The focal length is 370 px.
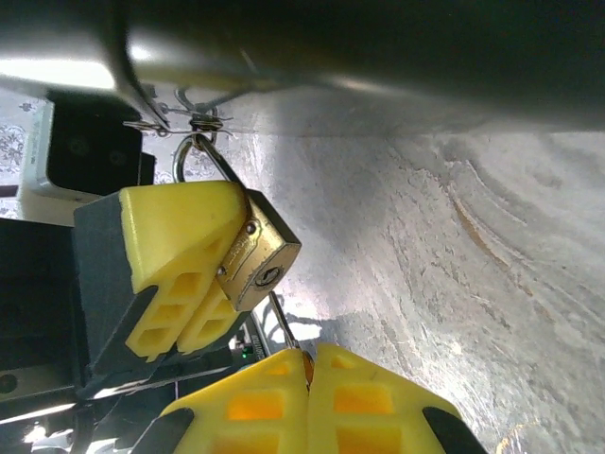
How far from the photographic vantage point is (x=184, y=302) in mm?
118

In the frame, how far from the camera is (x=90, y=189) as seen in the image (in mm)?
165

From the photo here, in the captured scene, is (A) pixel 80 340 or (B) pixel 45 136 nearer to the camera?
(A) pixel 80 340

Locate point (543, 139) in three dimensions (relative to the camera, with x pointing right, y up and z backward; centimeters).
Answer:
(5.0, 1.8, -7.6)

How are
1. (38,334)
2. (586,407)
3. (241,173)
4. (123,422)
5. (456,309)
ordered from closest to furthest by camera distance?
(586,407) → (456,309) → (38,334) → (123,422) → (241,173)

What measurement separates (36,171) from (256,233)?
0.365ft

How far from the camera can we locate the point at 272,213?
4.45 inches

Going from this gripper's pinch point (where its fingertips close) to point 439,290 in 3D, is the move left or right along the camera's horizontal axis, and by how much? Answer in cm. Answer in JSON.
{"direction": "right", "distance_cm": 3.9}

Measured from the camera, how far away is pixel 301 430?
0.057 meters

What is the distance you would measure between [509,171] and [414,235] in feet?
0.132

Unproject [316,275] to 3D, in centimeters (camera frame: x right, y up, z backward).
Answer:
(0.7, -2.7, -20.8)

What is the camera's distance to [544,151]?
0.248 feet

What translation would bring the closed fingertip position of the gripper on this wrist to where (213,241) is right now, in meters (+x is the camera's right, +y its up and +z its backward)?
(-0.028, 0.031, -0.015)

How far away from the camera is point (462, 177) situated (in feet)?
0.322

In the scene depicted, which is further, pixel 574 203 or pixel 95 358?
pixel 95 358

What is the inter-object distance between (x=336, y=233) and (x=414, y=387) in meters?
0.114

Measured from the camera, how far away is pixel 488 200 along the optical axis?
0.090 meters

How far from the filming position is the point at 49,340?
0.130 m

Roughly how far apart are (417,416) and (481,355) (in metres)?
0.043

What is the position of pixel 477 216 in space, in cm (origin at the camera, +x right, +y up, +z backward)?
(4.4, 0.3, -9.3)

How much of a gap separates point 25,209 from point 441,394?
0.175m

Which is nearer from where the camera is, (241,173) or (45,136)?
(45,136)

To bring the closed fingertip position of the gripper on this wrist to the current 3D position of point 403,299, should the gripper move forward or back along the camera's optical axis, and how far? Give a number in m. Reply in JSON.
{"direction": "forward", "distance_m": 0.034}

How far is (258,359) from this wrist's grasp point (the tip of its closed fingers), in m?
0.273

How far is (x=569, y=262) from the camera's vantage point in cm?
7.1

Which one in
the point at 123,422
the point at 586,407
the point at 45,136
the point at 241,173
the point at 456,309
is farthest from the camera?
the point at 241,173

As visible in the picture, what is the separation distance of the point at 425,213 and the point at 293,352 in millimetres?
59
